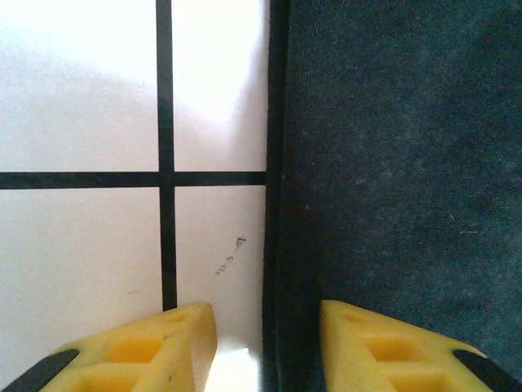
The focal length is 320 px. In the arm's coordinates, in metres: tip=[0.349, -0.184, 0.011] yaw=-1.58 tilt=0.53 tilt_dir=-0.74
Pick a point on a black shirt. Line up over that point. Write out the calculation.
Black shirt: pixel (400, 164)
Where the gripper would land: (261, 312)
Gap right in the image ~ 0.045 m
Gap up in the image ~ 0.043 m
Image right, in the arm's axes = (cos(yaw), sin(yaw)) = (cos(-1.58), sin(-1.58)) = (-0.009, -1.000)
Image up, in the arm's axes = (-sin(yaw), cos(yaw)) = (1.000, -0.009)
Move = gap right * image right + gap up * image up = 0.045 * (-0.009, -1.000) + 0.043 * (1.000, -0.009) = (0.043, -0.045) m
Target = tip + move = (0.349, -0.184) + (0.043, -0.045) = (0.392, -0.229) m
Length of the move = sqrt(0.043**2 + (-0.045)**2) = 0.062 m
Lined up before the move (within 0.02 m)? 0.062 >= 0.02, so no
